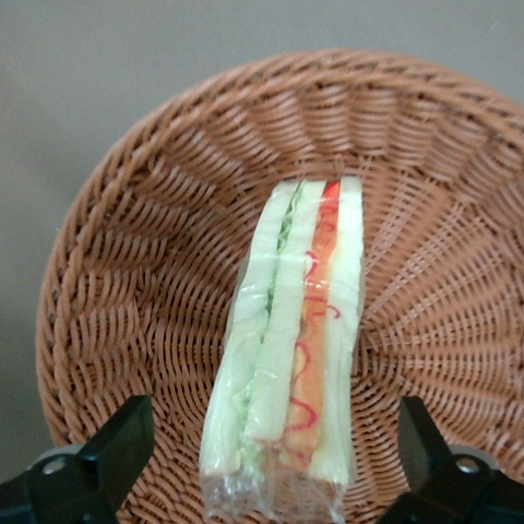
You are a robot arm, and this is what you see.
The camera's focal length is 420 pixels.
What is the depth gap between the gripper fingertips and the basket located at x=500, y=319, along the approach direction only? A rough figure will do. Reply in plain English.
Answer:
That'd be 79 mm.
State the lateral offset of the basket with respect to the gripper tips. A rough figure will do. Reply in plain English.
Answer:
My estimate is 121 mm to the right.
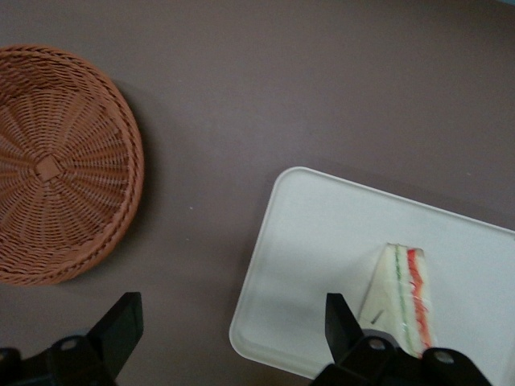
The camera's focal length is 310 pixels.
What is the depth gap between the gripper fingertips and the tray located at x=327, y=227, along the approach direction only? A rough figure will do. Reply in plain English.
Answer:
That'd be 246 mm.
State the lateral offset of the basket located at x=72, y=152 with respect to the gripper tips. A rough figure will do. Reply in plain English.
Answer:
My estimate is 236 mm to the left.
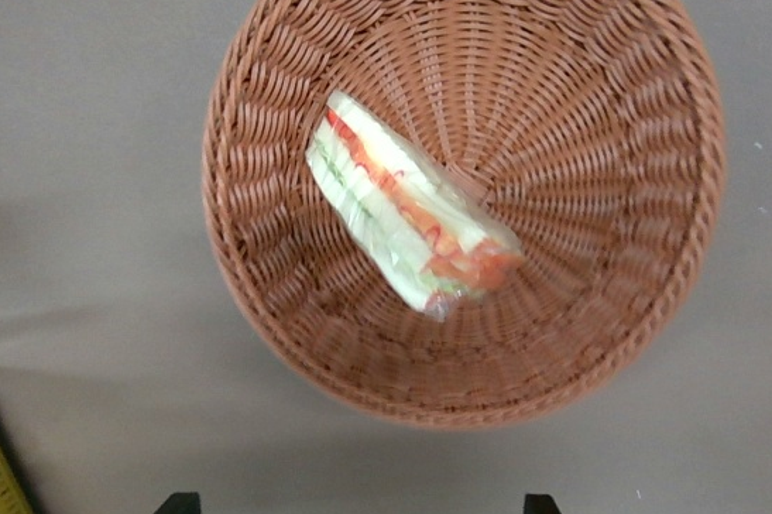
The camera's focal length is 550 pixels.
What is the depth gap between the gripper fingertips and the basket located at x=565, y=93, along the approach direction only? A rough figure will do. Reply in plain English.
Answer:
That'd be 189 mm.
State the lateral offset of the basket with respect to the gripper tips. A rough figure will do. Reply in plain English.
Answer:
My estimate is 107 mm to the right.
